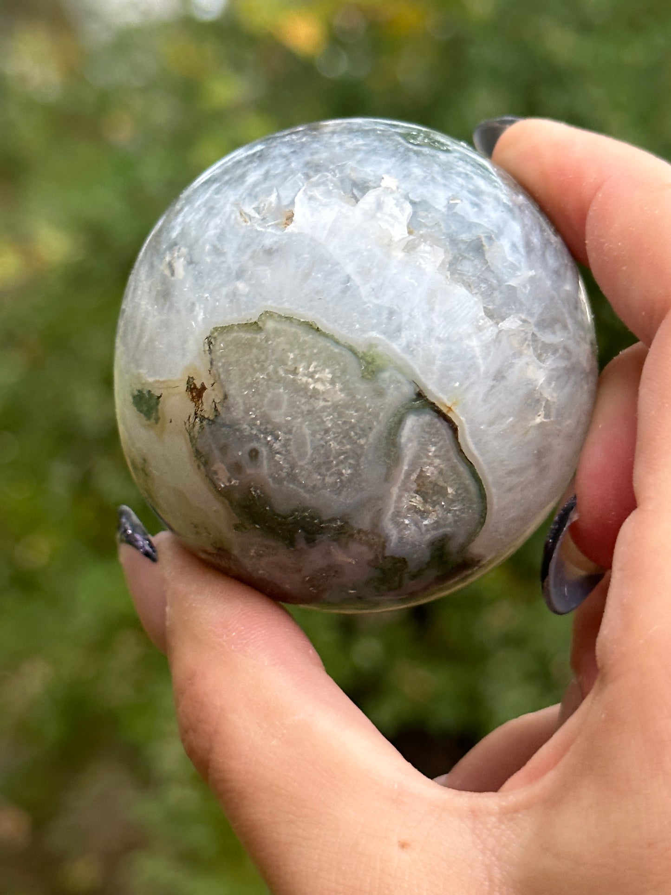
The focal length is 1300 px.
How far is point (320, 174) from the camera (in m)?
0.16
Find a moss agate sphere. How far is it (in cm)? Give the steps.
Pixel: (355, 366)
Edge pixels: (312, 602), (394, 122)
Span in the image = sqrt((394 - 312)^2 + (602 - 122)^2) = 487 px
Real span: about 6.0 cm
Depth = focal length * real span / span in the image = 1300 * 6.0 / 487 = 16.0 cm
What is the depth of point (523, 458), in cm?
16.2
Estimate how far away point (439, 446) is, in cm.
15.8
